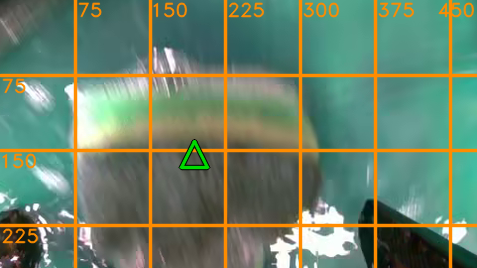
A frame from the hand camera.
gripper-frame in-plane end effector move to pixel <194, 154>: 0.0 inches to the left and 0.7 inches up
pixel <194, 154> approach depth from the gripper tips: 0.3 inches
